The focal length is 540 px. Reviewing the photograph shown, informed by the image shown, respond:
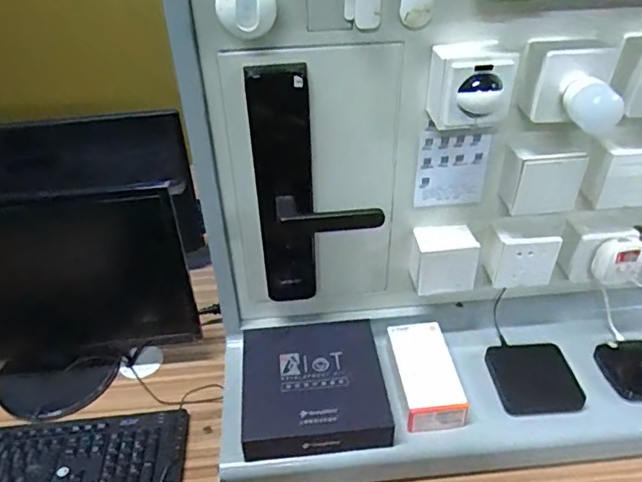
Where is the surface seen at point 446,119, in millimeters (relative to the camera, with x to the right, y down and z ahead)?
(153, -147, 654)

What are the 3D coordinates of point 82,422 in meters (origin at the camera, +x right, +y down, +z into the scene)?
(-0.375, 0.286, 0.846)

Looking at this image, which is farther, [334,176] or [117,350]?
[117,350]

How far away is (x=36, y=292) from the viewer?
0.974 m

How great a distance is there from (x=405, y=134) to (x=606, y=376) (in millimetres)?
484

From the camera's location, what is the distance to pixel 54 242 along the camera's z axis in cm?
92.7

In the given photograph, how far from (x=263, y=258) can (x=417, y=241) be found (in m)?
0.236

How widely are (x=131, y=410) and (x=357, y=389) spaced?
38.1cm

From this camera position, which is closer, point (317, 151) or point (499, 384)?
point (317, 151)

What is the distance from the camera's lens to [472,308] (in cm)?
92.3

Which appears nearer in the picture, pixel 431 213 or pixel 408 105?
pixel 408 105

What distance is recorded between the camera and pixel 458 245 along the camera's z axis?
791 millimetres

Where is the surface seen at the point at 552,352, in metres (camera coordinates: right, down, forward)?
(0.365, 0.176, 0.849)

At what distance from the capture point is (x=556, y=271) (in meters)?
0.883

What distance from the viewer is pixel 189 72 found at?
2.114 feet

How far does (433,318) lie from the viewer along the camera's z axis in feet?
2.976

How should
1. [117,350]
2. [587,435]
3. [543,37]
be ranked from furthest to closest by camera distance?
1. [117,350]
2. [587,435]
3. [543,37]

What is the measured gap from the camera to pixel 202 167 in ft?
2.417

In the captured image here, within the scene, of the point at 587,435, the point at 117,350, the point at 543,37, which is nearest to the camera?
the point at 543,37

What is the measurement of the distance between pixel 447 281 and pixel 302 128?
0.319m

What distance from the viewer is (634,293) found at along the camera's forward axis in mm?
961

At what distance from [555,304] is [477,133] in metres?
0.387

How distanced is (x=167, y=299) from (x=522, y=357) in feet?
1.974
